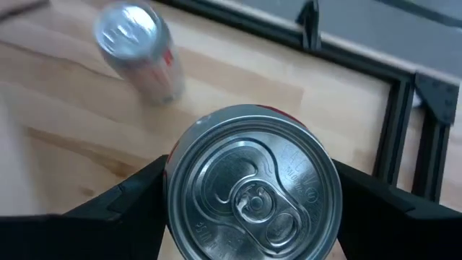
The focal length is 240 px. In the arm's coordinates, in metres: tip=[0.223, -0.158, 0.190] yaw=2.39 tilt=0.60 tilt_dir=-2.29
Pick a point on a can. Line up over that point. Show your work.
Can: pixel (253, 183)
Spot straight below the gripper: (252, 167)
Gap right in the image ≈ -0.002 m
Gap up in the image ≈ -0.008 m
Image right, in the arm's axes = (cos(yaw), sin(yaw)) = (cos(2.39), sin(2.39)) = (-0.731, 0.683)
Image up, in the arm's axes = (-sin(yaw), cos(yaw)) = (-0.683, -0.731)
Move = gap right * image right + gap up * image up = -0.002 * (-0.731, 0.683) + (-0.008) * (-0.683, -0.731) = (0.007, 0.004) m
Goal = tip + move = (0.223, -0.158) + (0.007, 0.004) = (0.230, -0.154) m
Distance to move = sqrt(0.007^2 + 0.004^2) = 0.008 m
Lined up already (within 0.02 m)? 0.008 < 0.02, so yes
